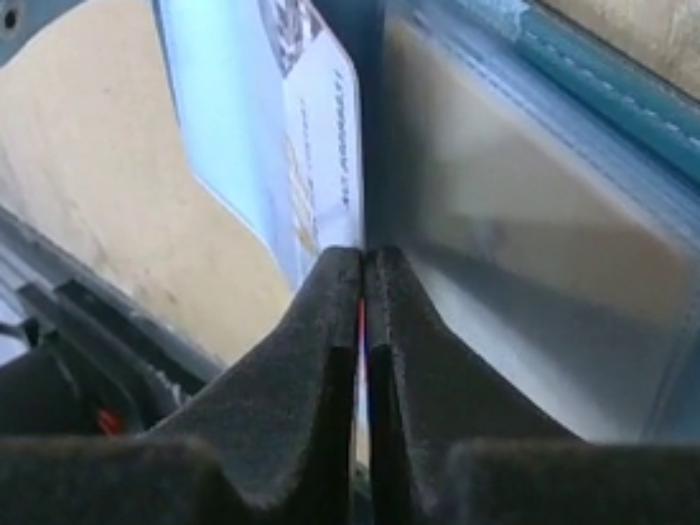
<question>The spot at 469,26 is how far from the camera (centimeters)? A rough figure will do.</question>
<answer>13cm.</answer>
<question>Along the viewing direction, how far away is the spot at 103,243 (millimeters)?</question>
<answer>395mm.</answer>
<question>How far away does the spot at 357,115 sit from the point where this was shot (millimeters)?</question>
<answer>132mm.</answer>
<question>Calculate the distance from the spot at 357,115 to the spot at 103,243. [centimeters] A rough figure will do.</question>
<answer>28cm.</answer>
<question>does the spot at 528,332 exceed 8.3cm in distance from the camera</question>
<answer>Yes.</answer>
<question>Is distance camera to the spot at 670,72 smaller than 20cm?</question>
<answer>Yes.</answer>
